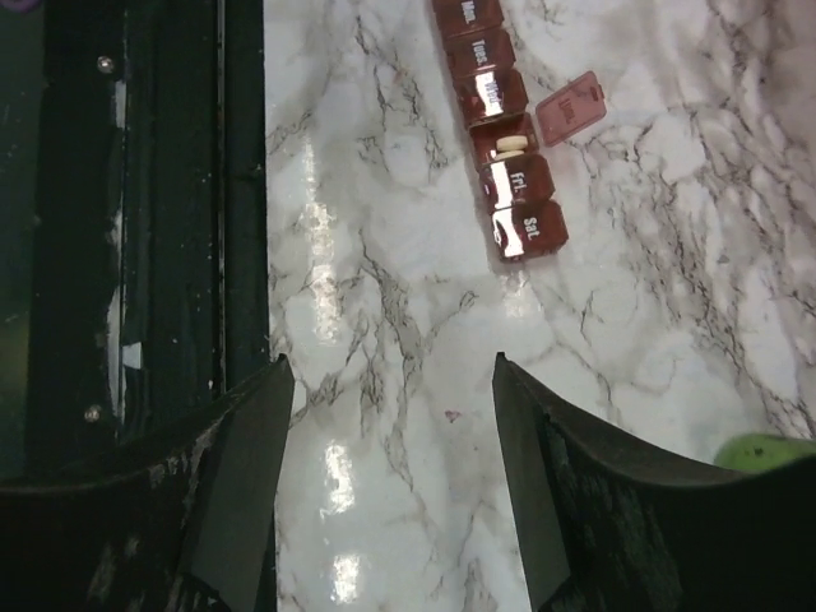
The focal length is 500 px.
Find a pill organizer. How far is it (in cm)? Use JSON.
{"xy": [517, 184], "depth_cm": 28.5}
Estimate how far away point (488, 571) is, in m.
0.277
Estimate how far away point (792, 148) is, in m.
0.298
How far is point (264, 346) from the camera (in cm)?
31.0
